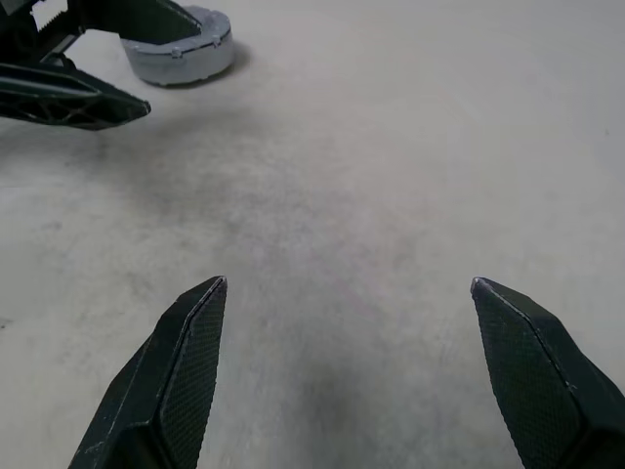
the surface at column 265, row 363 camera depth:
15 cm
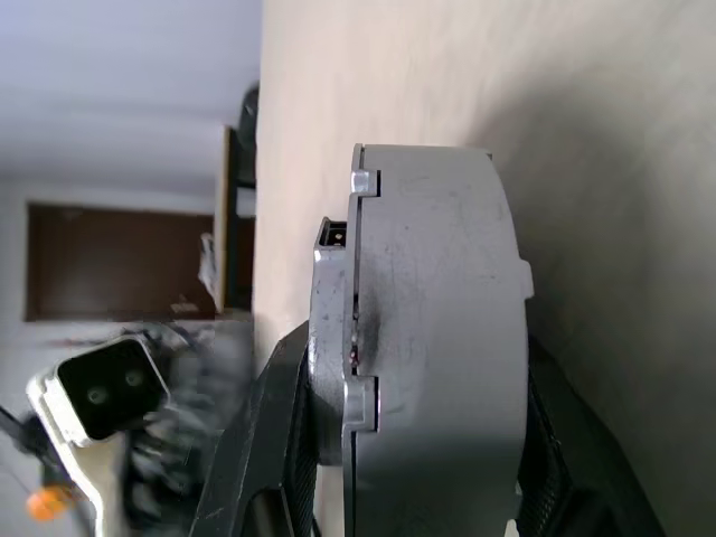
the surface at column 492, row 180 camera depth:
8 cm
